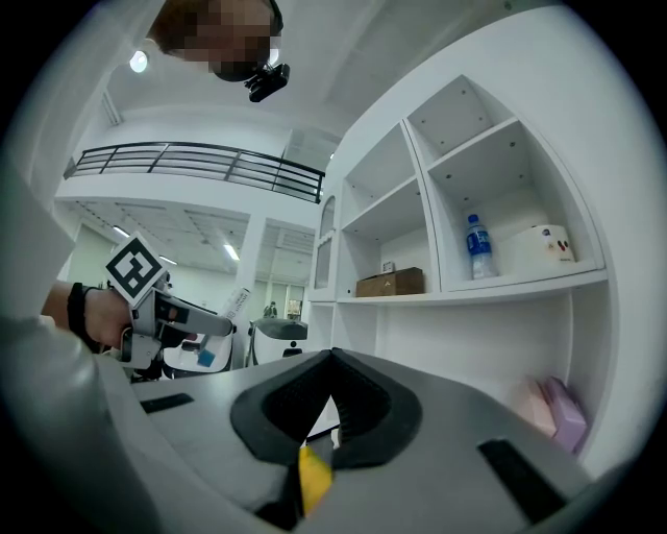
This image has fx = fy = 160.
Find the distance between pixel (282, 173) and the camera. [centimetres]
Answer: around 255.8cm
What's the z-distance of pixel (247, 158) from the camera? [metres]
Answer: around 2.310m
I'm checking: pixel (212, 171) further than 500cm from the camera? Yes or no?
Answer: no
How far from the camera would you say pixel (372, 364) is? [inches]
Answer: around 3.3in
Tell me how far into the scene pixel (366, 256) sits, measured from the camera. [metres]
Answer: around 0.741m
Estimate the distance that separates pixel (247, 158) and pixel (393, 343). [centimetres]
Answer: around 343.1cm
